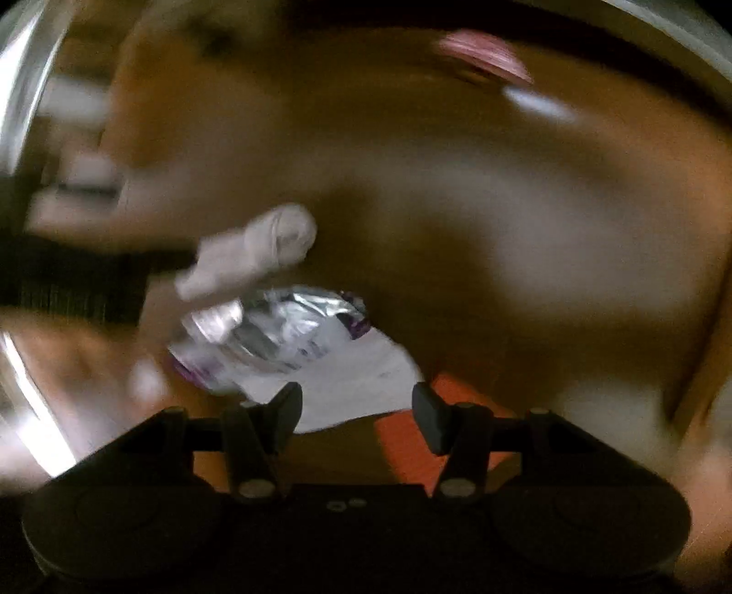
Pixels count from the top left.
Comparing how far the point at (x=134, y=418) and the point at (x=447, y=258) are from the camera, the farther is the point at (x=134, y=418).
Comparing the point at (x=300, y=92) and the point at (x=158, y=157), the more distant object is the point at (x=158, y=157).
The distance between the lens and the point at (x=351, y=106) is 0.212m.
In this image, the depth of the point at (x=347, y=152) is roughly 0.221m.
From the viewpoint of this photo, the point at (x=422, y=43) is 0.187m away.
